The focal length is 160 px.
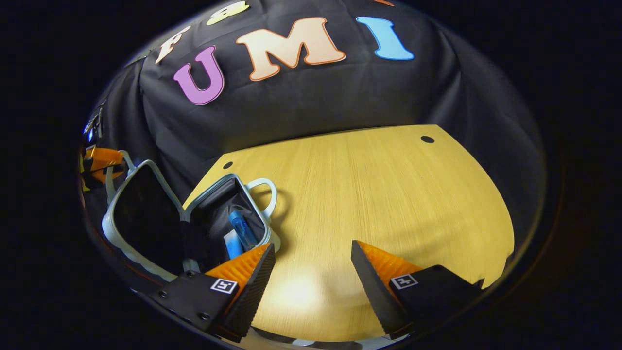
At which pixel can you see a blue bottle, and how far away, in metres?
(241, 227), 0.326 metres

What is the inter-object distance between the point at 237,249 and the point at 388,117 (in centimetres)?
72.9

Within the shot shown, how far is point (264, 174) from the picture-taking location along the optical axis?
0.533 metres

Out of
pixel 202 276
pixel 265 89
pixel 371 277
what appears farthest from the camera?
pixel 265 89

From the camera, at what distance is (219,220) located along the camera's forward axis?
0.381 m

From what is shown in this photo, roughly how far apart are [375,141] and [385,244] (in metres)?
0.420

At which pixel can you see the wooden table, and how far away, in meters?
(369, 194), 0.359 meters

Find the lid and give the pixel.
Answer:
(141, 214)

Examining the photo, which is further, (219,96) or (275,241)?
(219,96)

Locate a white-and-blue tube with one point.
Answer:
(233, 244)

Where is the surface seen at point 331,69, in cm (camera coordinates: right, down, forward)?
(7.5, -45.8, 43.5)

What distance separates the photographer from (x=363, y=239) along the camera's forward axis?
0.276 m

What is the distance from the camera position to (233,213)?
35.7 cm

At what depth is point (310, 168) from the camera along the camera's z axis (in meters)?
0.497

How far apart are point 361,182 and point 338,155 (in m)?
0.159

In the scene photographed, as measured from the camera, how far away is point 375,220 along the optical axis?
30.1 centimetres

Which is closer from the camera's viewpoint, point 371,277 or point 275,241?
point 371,277

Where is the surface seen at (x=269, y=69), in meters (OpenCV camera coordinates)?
(-0.157, -0.474, 0.434)

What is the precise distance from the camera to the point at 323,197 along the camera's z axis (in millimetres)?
390

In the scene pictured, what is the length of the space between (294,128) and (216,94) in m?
0.409

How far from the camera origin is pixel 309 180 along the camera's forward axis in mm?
455
